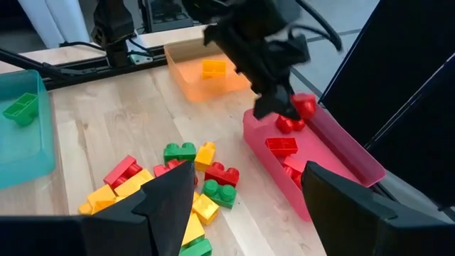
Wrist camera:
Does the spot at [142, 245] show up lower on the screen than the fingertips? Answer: yes
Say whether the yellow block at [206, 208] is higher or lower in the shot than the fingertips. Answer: lower
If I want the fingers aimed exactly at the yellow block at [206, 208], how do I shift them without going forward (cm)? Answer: left 4.9cm, down 20.7cm
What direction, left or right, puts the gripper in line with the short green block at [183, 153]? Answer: left
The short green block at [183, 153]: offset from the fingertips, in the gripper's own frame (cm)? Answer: left 9.9cm, down 14.7cm, forward 31.2cm
